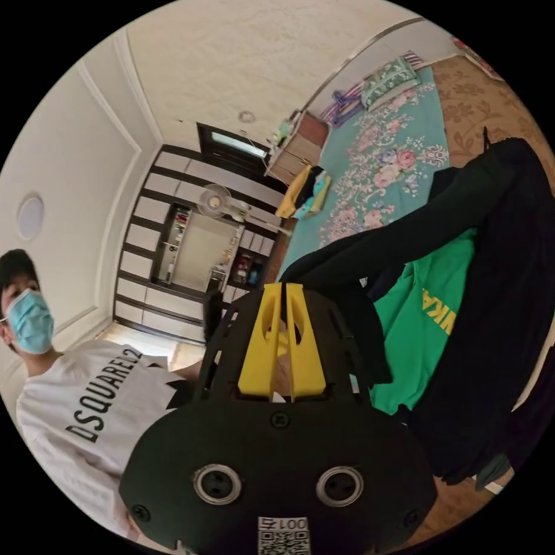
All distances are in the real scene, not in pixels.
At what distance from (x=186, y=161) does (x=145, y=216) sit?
130.2 cm

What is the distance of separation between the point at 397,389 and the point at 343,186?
3.462 feet

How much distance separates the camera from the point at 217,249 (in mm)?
3395

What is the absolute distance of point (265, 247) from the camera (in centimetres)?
348.2

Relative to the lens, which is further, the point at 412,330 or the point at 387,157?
the point at 387,157

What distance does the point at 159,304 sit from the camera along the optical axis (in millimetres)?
3016

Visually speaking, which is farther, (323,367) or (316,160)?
(316,160)

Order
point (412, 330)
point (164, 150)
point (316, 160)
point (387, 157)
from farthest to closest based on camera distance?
point (164, 150) → point (316, 160) → point (387, 157) → point (412, 330)

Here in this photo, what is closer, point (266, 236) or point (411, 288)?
point (411, 288)

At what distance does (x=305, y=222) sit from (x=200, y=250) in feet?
8.801

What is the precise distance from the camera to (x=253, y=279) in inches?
142.06

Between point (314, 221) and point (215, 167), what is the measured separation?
2839 mm

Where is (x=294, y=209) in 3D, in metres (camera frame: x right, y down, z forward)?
(0.112, -0.443, 1.068)

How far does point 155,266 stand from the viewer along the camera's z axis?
9.624 feet

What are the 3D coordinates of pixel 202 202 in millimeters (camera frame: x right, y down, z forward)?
(-1050, -1053, 2152)

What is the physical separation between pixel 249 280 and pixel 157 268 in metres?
1.968

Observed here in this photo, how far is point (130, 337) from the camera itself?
2.734 metres

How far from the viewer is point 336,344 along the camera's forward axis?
7.3 cm

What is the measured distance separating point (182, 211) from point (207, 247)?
0.901 m

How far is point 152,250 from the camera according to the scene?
9.133 feet

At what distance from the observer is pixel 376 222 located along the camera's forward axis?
2.057 ft

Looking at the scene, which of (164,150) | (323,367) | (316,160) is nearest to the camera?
(323,367)

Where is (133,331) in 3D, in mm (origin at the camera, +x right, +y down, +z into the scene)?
(-3097, 1114, 2799)
